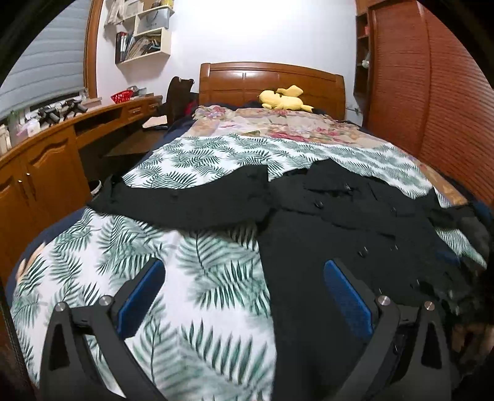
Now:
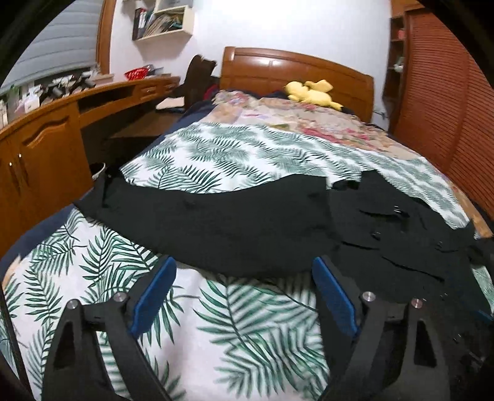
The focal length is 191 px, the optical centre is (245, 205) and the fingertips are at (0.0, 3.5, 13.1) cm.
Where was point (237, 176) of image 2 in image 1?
[208, 174]
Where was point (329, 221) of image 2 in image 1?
[266, 192]
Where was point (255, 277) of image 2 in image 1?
[215, 232]
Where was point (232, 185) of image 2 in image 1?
[204, 181]
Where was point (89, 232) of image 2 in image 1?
[101, 221]
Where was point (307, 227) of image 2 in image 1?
[248, 197]
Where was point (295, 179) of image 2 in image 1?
[242, 169]
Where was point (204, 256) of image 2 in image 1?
[182, 222]
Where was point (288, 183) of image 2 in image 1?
[237, 171]
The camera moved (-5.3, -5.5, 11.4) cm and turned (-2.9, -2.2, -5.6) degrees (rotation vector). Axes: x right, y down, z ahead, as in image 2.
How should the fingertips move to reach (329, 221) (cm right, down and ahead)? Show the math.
Match in image 1: (266, 192)
Lens distortion: too large to triangulate
Depth ≈ 23.0 cm
Right of the camera ≈ 10.8 cm
Down from the camera ≈ 2.0 cm
Offset = (right, down, depth) - fingertips = (10.8, 2.0, 23.0) - (0.0, 3.5, 13.1) = (10.8, -1.5, 9.9) cm
Between the fingers? no
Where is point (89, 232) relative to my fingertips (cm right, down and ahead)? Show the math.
Match in image 1: (101, 221)
Lens distortion: too large to triangulate
Depth ≈ 22.3 cm
Right of the camera ≈ -24.7 cm
Down from the camera ≈ 4.2 cm
Offset = (right, down, depth) - fingertips = (-24.7, 4.2, 22.3) - (0.0, 3.5, 13.1) = (-24.7, 0.7, 9.2) cm
Between the fingers? no
